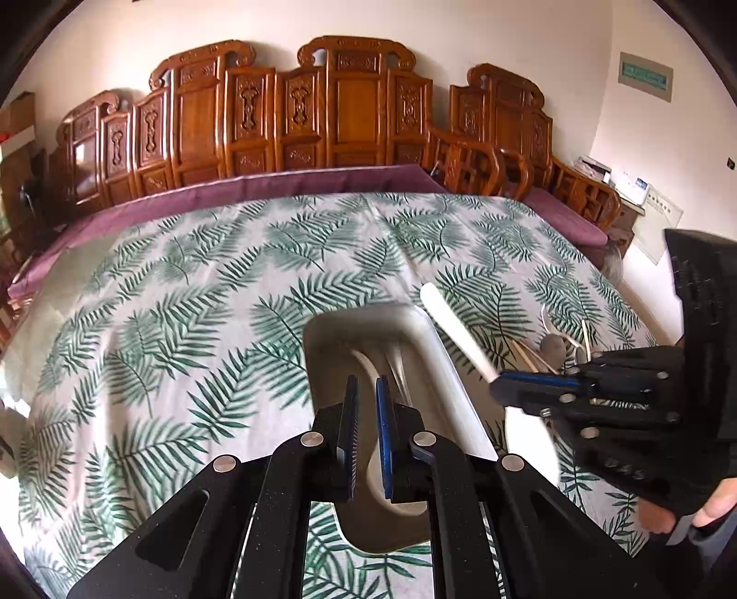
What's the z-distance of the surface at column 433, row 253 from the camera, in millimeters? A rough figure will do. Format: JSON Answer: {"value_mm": 457}
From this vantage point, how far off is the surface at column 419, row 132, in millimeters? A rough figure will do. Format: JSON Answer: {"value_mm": 1106}
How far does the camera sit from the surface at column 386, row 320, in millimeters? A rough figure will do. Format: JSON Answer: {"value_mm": 288}
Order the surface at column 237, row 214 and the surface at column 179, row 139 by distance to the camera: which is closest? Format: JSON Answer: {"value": "surface at column 237, row 214"}
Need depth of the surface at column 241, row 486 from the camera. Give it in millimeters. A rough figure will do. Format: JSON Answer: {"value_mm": 63}
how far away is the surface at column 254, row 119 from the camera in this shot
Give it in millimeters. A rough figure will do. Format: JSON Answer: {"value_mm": 925}
